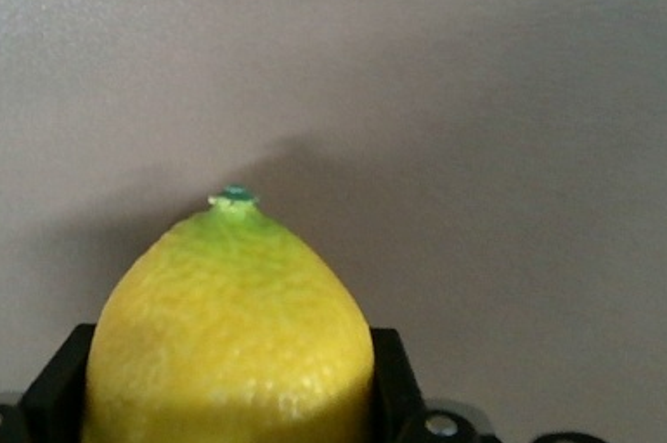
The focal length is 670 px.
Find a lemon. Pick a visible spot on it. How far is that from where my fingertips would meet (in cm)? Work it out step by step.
Where the fingertips would meet: at (235, 377), depth ≈ 16.4 cm
Lemon: at (231, 357), depth ≈ 11.3 cm
Forward = object depth - fingertip depth = 11.3 - 16.4 = -5.1 cm
Right of the fingertips ≈ 0.3 cm
Down from the fingertips ≈ -2.3 cm
Distance = sqrt(forward^2 + right^2 + down^2) = sqrt((-5.1)^2 + 0.3^2 + (-2.3)^2) = 5.6 cm
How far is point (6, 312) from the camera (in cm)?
17.4
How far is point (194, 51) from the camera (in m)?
0.158
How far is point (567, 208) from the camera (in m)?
0.174
